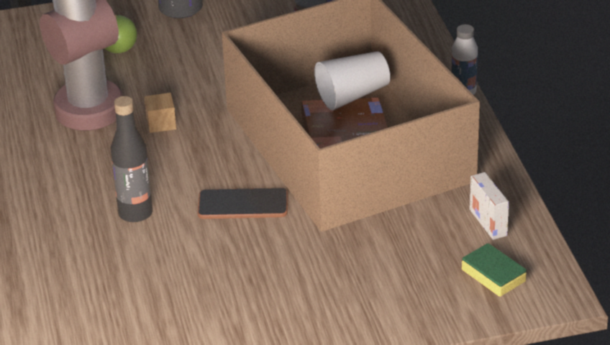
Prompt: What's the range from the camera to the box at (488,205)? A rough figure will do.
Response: The camera is 10 feet from the box at (488,205).

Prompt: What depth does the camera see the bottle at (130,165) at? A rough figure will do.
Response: Maybe 10 feet.

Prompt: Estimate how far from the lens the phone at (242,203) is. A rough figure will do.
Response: Estimated at 10 feet.

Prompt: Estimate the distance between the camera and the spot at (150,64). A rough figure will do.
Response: It's about 11 feet away.

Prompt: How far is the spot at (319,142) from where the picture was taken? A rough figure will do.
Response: About 10 feet.

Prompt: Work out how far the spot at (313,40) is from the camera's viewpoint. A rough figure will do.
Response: I'd say 11 feet.

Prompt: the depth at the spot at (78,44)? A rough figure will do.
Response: Somewhere near 11 feet.

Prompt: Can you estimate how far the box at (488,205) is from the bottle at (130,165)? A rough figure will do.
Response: That's roughly 2 feet.

